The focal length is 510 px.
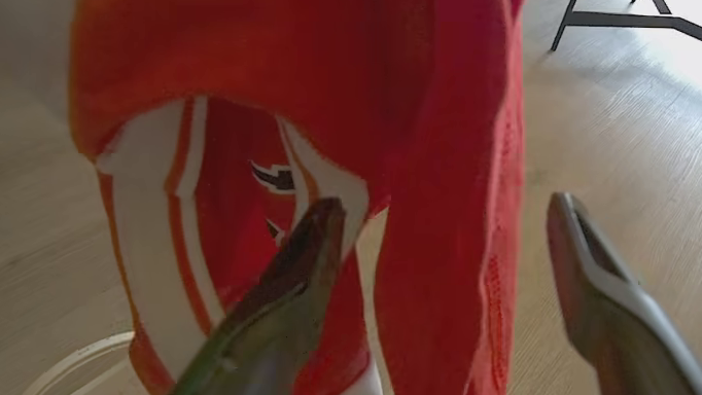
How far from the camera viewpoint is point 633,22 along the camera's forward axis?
49.46 inches

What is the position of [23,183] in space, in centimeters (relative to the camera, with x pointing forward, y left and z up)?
(80.1, 46.0, 2.4)

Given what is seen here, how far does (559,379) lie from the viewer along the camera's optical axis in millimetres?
644

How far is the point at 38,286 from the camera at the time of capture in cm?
68.5

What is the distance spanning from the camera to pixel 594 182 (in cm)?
91.6

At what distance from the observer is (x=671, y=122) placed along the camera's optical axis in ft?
3.598

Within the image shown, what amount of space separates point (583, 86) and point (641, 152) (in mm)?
245

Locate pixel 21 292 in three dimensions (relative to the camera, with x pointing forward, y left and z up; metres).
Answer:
(0.678, 0.382, -0.108)

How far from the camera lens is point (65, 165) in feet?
2.735

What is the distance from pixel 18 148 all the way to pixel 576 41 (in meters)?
1.292

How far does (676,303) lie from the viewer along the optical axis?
0.733m

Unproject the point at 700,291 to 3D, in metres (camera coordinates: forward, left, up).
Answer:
(0.756, -0.554, -0.156)

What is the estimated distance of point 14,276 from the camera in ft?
2.275

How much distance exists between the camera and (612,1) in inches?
62.93
